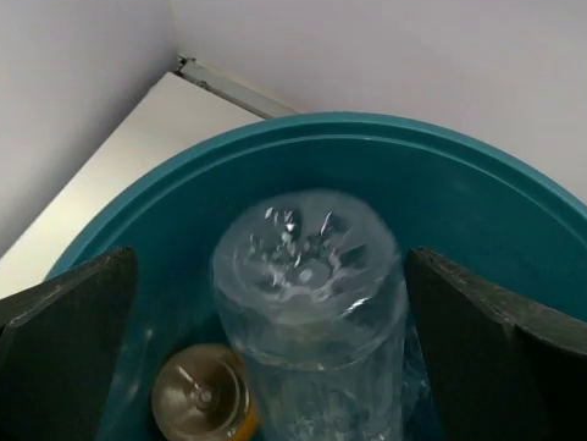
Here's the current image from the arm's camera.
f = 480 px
Which lies at a shorter distance from the camera: the point at [526, 56] or the point at [6, 252]?
Answer: The point at [526, 56].
Which lies at a shorter distance from the camera: the point at [585, 349] or the point at [305, 106]?
Answer: The point at [585, 349].
Which lies at a shorter distance from the camera: the point at [424, 219] or the point at [579, 242]?
Answer: The point at [579, 242].
For this image, determine the depth of the point at [64, 207].
Answer: 484mm.
How far off is the point at [585, 349] from the point at [64, 207]?
Answer: 500mm.
